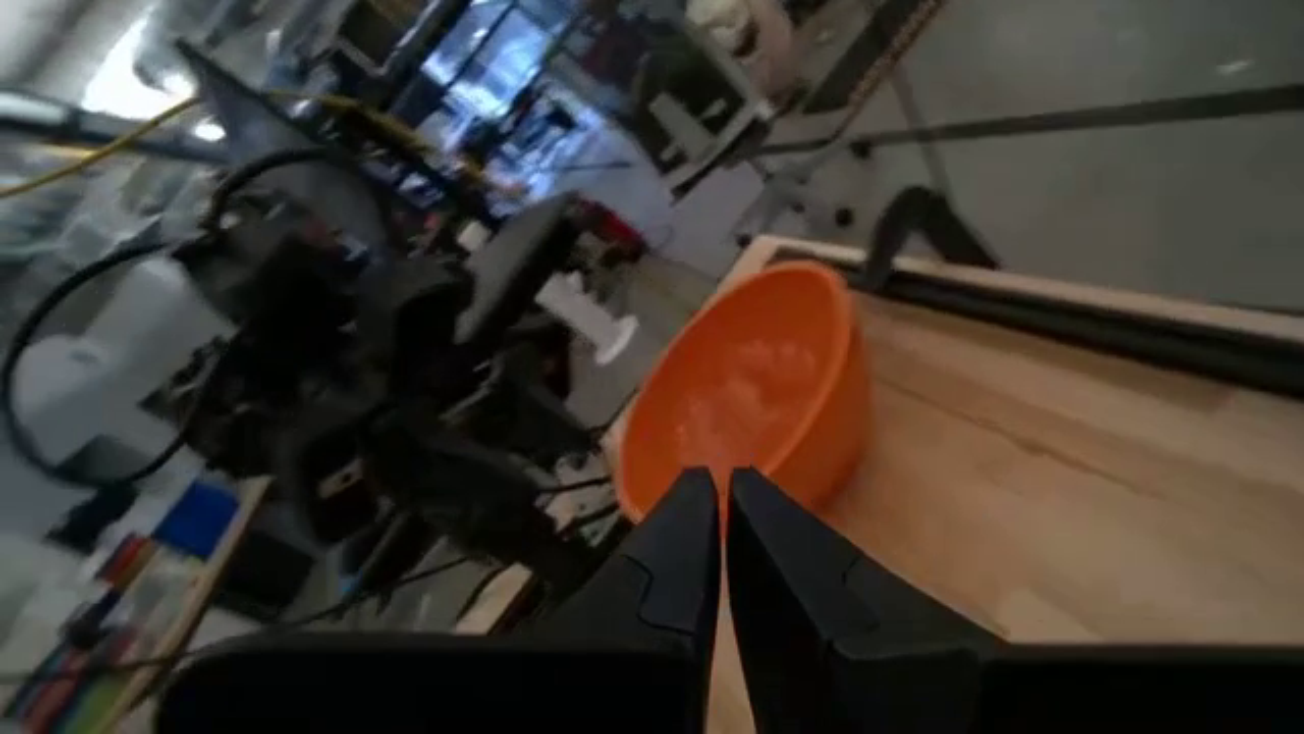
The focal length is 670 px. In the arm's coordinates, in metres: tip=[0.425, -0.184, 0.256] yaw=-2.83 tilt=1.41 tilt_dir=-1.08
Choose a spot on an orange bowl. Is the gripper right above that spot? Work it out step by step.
Orange bowl: pixel (752, 410)
Where the gripper would land: below the image
Gap right in the image ≈ -0.133 m
Gap up in the image ≈ 0.331 m
Image right, in the arm's axes = (cos(yaw), sin(yaw)) = (cos(-2.83), sin(-2.83)) = (-0.952, -0.307)
Image up, in the arm's axes = (-sin(yaw), cos(yaw)) = (0.307, -0.952)
Move = gap right × image right + gap up × image up = -0.133 × (-0.952, -0.307) + 0.331 × (0.307, -0.952) = (0.228, -0.274) m
Goal = tip + move = (0.425, -0.184) + (0.228, -0.274) = (0.653, -0.458) m
Length of the move = √(0.228² + (-0.274)²) = 0.356 m
Lined up (within 0.02 m)? 0.356 ≥ 0.02, so no
